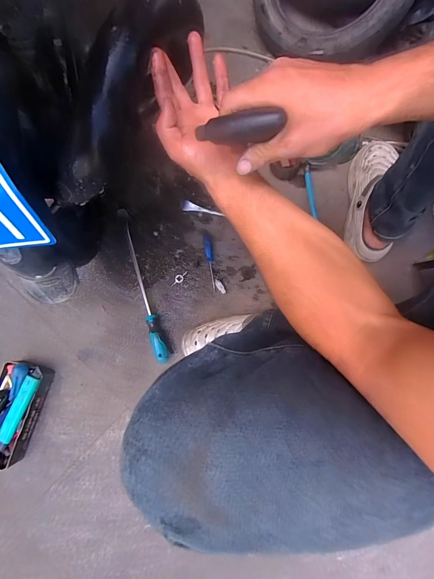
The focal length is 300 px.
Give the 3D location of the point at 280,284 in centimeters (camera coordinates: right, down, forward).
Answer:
(6.4, -0.5, 30.6)

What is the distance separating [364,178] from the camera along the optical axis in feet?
2.227

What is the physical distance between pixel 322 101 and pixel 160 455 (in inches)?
11.67

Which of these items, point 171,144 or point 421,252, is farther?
point 421,252

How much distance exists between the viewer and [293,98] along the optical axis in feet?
0.844

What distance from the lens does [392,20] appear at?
65.7 cm

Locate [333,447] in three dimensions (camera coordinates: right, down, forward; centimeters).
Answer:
(7.9, 10.7, 20.6)

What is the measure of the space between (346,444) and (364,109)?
10.35 inches

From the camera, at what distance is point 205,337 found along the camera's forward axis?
61.7 centimetres

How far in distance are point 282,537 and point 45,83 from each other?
0.548m

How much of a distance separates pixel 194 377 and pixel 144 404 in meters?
0.042

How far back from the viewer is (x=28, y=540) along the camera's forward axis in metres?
0.588

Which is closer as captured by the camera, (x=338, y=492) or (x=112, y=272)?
(x=338, y=492)

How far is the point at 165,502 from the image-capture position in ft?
0.603

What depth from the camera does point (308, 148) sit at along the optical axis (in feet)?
0.917

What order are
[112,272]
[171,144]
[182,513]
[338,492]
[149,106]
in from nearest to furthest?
[182,513] → [338,492] → [171,144] → [149,106] → [112,272]

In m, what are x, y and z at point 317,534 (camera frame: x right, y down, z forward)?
(0.065, 0.159, 0.197)

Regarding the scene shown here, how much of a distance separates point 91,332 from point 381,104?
63.6 centimetres

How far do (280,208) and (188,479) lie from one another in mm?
270

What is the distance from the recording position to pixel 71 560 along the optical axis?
58.4 cm

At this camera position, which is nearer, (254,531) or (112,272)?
(254,531)

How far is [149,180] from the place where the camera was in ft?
2.437

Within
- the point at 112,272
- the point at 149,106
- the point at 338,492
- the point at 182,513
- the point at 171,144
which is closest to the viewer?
the point at 182,513
